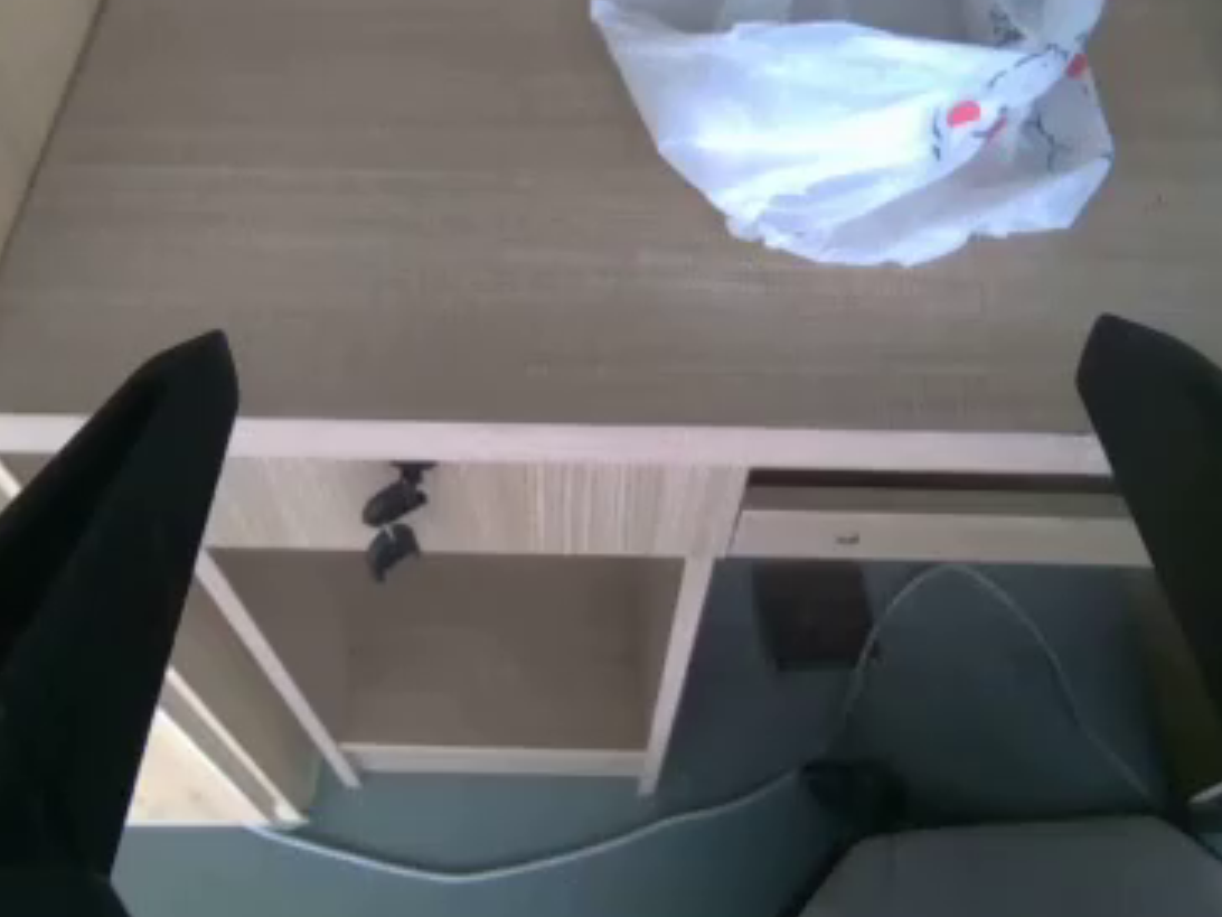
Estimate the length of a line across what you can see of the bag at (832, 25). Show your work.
Physical size ≈ 20.9 cm
Edge pixels: (599, 25), (1092, 25)
Size in pixels = 1092 - 599 = 493 px
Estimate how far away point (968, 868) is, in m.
0.96
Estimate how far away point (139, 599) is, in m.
0.10
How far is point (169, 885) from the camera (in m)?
1.01
